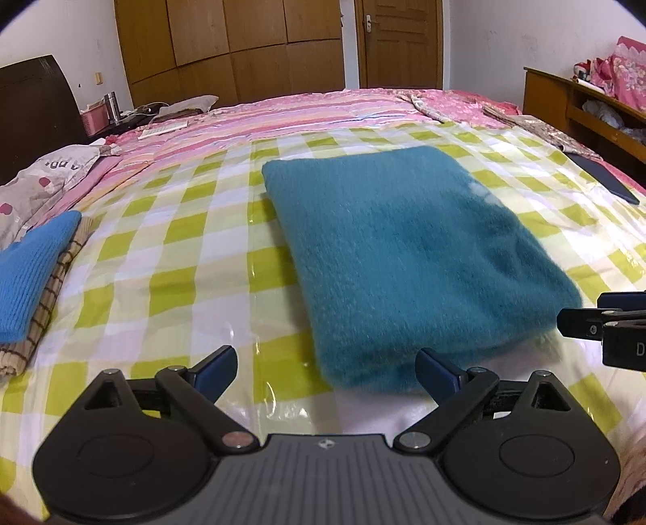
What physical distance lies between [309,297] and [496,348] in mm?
143

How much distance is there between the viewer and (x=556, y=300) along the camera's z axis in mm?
172

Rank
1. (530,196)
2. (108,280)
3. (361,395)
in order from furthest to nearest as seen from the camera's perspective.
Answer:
(530,196) > (108,280) > (361,395)

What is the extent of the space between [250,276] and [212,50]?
2.256m

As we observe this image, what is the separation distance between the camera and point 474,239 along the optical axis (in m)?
0.211

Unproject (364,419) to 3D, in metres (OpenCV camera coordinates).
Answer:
(0.025, 0.090, 0.180)

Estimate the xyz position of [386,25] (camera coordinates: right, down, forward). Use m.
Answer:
(0.575, -2.406, 2.037)

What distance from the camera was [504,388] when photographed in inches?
3.27

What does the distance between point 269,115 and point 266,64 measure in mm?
1464

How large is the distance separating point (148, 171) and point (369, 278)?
0.707 metres

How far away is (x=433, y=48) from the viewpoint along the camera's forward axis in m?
2.234

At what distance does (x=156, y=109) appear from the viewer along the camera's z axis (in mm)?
1352

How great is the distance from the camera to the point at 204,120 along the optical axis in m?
0.991

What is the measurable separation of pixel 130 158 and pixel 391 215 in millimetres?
932

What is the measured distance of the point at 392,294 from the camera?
170 mm

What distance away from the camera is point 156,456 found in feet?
0.158

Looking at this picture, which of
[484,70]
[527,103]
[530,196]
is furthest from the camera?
[484,70]

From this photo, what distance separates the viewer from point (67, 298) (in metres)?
0.283

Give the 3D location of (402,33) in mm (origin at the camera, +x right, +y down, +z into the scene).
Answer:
(743, -2382, 2107)

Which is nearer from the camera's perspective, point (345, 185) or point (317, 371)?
point (317, 371)

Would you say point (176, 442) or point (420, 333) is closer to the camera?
point (176, 442)

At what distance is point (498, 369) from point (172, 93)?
2.520m

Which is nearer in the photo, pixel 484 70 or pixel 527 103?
pixel 527 103
